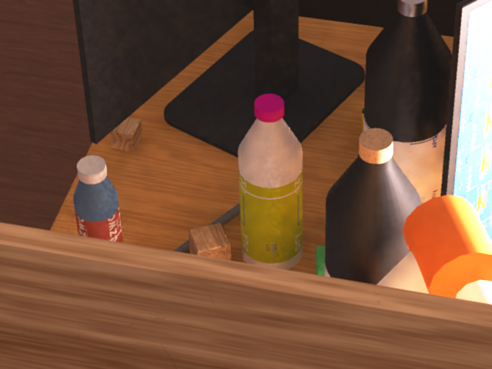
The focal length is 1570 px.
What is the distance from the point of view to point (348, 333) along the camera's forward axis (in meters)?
1.046

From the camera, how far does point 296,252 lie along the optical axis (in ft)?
5.568

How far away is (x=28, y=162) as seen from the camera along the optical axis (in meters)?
2.981

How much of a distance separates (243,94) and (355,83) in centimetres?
13.8

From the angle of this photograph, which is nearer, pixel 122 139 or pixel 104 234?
pixel 104 234

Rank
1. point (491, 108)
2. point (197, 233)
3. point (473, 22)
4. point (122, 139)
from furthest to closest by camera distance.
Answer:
1. point (122, 139)
2. point (197, 233)
3. point (491, 108)
4. point (473, 22)

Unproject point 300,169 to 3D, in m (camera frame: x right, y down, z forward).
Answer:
(0.057, -0.016, 1.627)

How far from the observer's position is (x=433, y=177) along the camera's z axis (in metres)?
1.668

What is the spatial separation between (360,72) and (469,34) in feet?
1.874

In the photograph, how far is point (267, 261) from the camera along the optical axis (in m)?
1.690

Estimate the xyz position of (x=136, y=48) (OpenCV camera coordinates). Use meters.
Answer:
(-0.114, -0.142, 1.625)

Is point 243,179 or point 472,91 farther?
point 243,179

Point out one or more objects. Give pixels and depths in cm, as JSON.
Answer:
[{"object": "bottle", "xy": [410, 93], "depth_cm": 157.2}, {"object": "block", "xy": [127, 134], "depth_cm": 183.1}]

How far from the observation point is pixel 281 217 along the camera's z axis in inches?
64.80

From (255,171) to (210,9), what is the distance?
21.8cm

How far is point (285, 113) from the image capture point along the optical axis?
1.878 metres

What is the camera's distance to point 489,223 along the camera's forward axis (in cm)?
156.5
